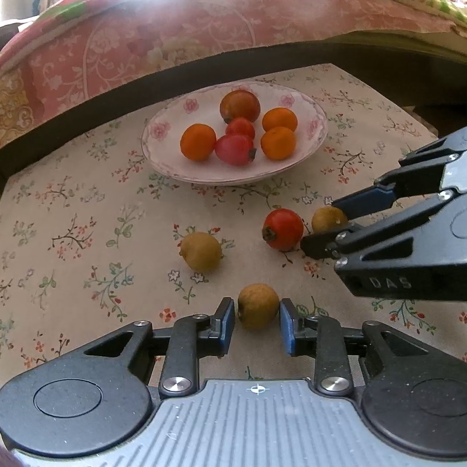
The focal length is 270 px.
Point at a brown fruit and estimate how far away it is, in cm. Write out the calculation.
Position in the image: (259, 302)
Edges: (258, 283), (258, 329)
Size in the image = 329 - 283 = 46 px
Actual size ≈ 2.8 cm
Depth = focal length * actual size / size in the image = 270 * 2.8 / 46 = 16.4 cm
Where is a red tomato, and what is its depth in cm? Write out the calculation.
Position in the image: (283, 229)
Edges: (276, 249), (289, 209)
Size in the image = sqrt((289 - 276)^2 + (249 - 209)^2) = 42 px
Actual size ≈ 2.9 cm
Depth = focal length * actual size / size in the image = 270 * 2.9 / 42 = 18.6 cm
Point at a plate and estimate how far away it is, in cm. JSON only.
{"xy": [165, 128], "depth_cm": 25.9}
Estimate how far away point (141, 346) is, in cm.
8.1
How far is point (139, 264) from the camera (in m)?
0.193
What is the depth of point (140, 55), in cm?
26.8
